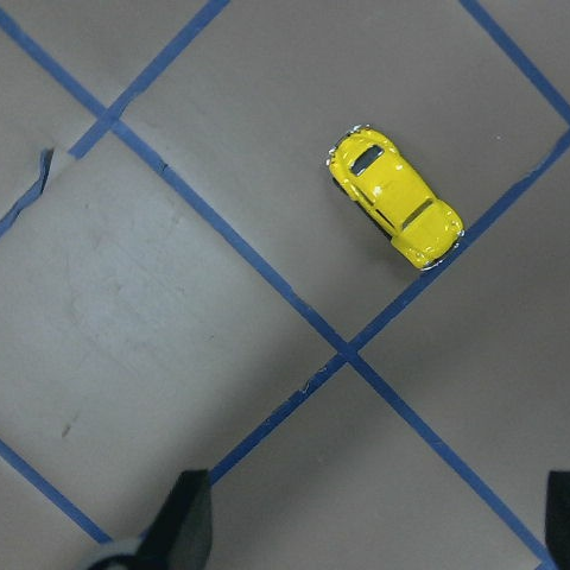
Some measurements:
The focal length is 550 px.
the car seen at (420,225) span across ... 4.2 cm.
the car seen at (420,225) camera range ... 36.3 cm.
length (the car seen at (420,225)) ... 10.7 cm.
